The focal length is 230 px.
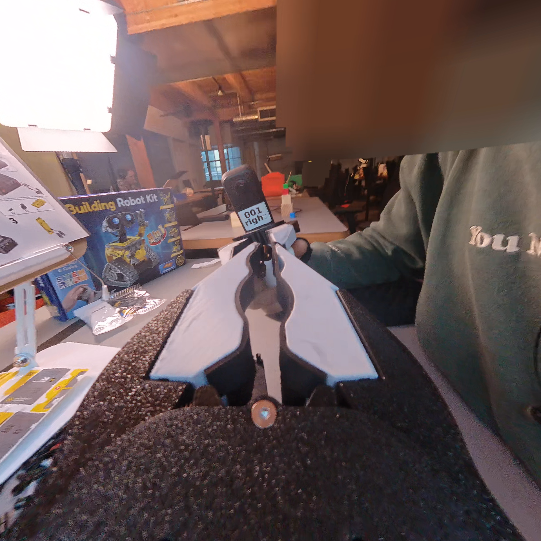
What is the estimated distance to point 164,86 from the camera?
4585 mm

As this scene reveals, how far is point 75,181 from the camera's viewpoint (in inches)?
24.01

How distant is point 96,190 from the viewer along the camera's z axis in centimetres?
65.3

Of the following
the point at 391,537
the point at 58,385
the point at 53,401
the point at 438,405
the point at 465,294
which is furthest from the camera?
the point at 58,385

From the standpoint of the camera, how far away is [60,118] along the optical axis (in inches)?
20.71

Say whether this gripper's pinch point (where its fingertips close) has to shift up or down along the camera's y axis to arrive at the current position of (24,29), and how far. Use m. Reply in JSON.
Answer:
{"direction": "up", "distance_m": 0.385}

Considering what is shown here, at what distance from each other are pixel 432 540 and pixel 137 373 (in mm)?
71

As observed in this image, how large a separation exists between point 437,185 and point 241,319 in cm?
33.7

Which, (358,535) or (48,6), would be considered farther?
(48,6)

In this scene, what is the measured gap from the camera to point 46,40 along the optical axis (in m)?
0.401

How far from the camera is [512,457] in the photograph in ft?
0.598

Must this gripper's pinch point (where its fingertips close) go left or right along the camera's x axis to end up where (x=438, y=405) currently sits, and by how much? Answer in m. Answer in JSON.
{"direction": "right", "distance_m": 0.043}

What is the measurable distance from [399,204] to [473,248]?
0.190 meters

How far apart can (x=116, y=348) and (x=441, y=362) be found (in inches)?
17.24

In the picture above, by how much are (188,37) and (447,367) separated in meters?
4.857

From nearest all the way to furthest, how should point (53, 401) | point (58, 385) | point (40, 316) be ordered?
point (53, 401) < point (58, 385) < point (40, 316)

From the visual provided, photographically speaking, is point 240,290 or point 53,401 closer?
point 240,290

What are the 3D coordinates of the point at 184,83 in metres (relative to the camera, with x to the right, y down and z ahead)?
(-1.785, -3.858, 4.691)

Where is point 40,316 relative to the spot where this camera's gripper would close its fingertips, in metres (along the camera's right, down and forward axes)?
(-0.475, 0.109, 0.317)

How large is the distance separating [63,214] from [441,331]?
0.506m

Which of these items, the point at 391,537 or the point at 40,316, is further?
the point at 40,316

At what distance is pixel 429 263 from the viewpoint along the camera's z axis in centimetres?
26.1

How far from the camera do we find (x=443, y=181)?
290 mm

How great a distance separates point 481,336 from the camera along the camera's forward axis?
0.633 feet

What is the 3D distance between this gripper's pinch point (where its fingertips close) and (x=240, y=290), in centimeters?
6.2

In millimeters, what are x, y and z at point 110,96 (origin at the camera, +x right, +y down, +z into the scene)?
(-379, -412, 538)

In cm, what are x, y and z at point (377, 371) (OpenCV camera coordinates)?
(3.1, 2.9, 6.6)
